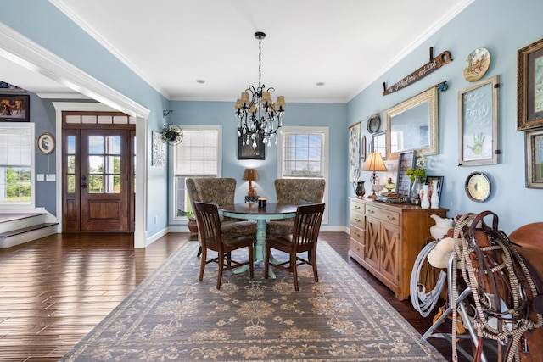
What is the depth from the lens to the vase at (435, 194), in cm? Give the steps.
Edge pixels: (435, 179), (434, 208)
Actual span across the view ≈ 28.1 cm
Apparent span = √((435 - 434)² + (208 - 179)²) = 29 px
Focal length ≈ 270 px
Depth = focal length · actual span / apparent span = 270 · 28.1 / 29 = 261.6 cm
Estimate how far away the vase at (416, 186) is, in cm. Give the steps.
Edge pixels: (418, 177), (413, 199)
Actual span across the view ≈ 25.2 cm
Apparent span = √((418 - 413)² + (199 - 177)²) = 23 px
Depth = focal length · actual span / apparent span = 270 · 25.2 / 23 = 295.8 cm
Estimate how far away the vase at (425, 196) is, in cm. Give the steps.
Edge pixels: (425, 184), (425, 208)
Actual span across the view ≈ 23.7 cm
Apparent span = 208 - 184 = 24 px
Depth = focal length · actual span / apparent span = 270 · 23.7 / 24 = 266.6 cm
